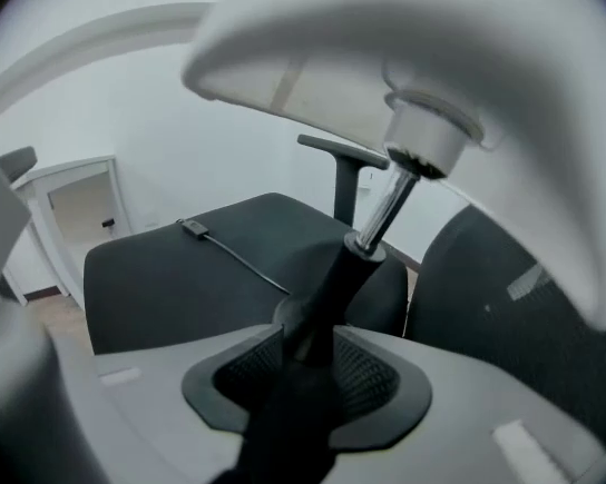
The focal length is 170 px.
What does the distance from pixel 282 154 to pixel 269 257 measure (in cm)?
88.2

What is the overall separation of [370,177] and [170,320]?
1283 mm

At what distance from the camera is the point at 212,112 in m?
0.67

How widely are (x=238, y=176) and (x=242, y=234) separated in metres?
0.74

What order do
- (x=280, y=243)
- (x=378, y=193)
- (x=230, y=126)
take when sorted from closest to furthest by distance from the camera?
1. (x=280, y=243)
2. (x=230, y=126)
3. (x=378, y=193)

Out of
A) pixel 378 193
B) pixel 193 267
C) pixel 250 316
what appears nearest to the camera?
pixel 250 316

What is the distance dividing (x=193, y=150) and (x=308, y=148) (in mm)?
655

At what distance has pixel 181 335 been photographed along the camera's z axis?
144 mm

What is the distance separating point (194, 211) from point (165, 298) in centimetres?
85.6

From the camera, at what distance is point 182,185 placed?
0.77 metres

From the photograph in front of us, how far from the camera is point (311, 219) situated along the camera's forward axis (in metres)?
0.38

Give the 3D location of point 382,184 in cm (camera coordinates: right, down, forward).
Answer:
(55.7, -41.1, 107.4)

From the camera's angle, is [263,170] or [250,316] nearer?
[250,316]

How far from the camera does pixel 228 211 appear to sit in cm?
37.5

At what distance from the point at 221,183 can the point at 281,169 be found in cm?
36.5

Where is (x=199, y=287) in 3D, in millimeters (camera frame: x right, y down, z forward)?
(-136, 59, 197)

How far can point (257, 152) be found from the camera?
88.3cm

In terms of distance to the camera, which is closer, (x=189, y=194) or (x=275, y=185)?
(x=189, y=194)

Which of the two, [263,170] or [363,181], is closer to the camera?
[263,170]

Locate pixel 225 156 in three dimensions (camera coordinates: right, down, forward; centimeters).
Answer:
(-42.2, -46.6, 81.3)

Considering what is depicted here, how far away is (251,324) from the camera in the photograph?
0.561 ft

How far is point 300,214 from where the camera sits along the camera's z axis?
39.6 cm

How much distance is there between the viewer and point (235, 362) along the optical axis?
63mm
